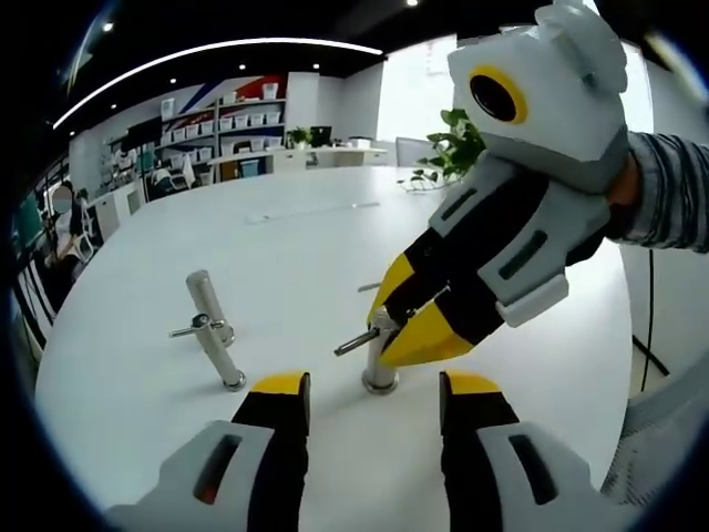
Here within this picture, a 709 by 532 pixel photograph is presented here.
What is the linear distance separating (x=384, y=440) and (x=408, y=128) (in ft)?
13.233

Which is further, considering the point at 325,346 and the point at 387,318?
the point at 325,346

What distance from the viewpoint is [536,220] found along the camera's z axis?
3.08 inches

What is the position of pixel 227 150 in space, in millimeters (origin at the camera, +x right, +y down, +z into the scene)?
(-2966, -2542, 3766)

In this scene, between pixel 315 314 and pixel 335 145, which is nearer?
pixel 315 314

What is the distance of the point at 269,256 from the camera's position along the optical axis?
0.294m

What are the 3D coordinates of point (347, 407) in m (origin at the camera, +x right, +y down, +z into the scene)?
(-0.015, 0.089, 0.136)

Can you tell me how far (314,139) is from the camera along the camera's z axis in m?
3.174

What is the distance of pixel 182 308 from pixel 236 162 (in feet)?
16.163

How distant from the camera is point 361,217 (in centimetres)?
44.3

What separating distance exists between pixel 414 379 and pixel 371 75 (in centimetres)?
533.8

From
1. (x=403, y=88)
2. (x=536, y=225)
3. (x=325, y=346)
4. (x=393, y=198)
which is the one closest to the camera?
(x=536, y=225)

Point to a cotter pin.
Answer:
(358, 341)

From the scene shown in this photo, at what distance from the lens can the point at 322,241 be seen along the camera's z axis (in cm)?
34.3

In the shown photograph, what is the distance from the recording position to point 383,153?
3.074m

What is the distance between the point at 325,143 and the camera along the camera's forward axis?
3.296 m

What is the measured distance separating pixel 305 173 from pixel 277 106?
15.457 feet

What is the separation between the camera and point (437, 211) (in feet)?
0.425
